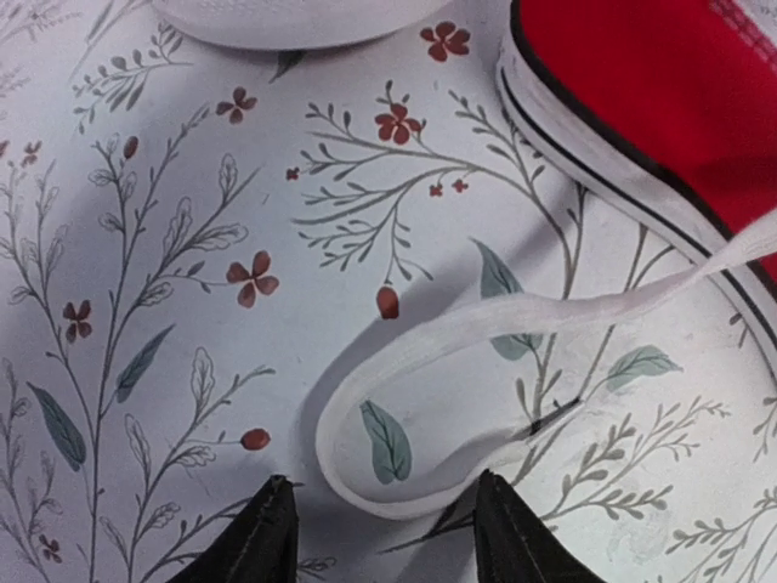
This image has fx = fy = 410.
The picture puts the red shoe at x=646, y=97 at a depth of seven centimetres.
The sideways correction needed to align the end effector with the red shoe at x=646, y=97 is five centimetres to the right.
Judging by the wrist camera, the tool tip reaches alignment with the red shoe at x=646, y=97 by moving up.
